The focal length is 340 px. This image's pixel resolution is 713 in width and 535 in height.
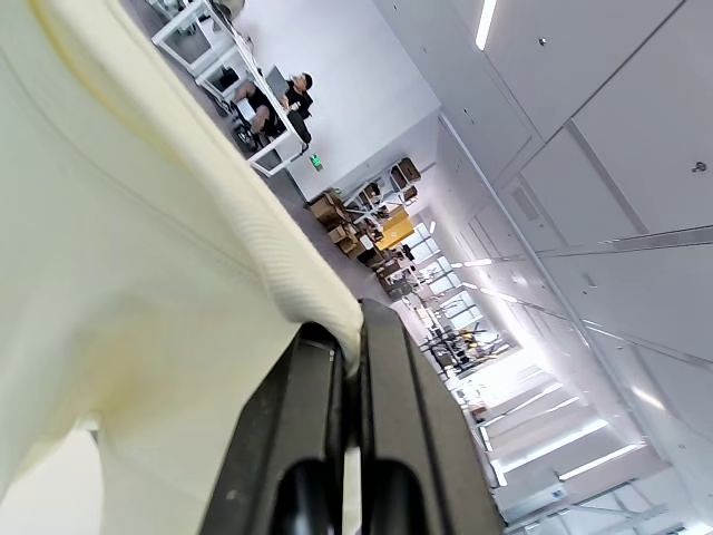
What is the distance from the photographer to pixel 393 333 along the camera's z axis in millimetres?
72

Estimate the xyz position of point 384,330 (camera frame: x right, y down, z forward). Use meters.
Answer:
(0.006, 0.010, 0.073)

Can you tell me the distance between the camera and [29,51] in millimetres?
86

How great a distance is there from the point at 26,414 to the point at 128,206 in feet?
0.41

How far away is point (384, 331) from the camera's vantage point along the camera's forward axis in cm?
7.2

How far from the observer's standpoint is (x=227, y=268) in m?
0.10

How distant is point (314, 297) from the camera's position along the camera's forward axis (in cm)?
7.3

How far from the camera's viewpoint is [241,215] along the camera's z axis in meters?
0.07

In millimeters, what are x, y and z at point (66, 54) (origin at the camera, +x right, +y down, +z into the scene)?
(-70, -56, 80)

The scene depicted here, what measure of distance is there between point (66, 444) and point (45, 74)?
185mm

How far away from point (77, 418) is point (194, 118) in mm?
175

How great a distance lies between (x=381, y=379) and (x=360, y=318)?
0.02m

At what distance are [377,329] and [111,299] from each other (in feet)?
0.37

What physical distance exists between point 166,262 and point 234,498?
0.264ft

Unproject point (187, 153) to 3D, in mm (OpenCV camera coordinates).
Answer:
(-35, -28, 71)

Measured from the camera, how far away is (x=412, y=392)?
63 millimetres

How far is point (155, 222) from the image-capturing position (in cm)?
9.9

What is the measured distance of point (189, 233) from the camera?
0.10m
